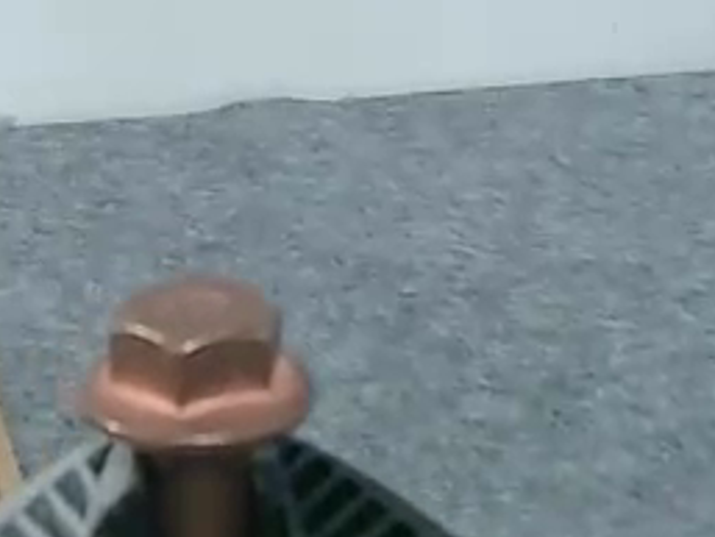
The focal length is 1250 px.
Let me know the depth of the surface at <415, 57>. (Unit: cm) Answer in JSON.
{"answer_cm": 63.7}

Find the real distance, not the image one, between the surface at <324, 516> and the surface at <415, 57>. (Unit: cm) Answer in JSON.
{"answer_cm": 54.0}

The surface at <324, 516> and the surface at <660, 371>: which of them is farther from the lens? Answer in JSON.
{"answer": "surface at <660, 371>"}

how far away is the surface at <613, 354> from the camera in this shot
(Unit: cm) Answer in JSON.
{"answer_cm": 46.6}

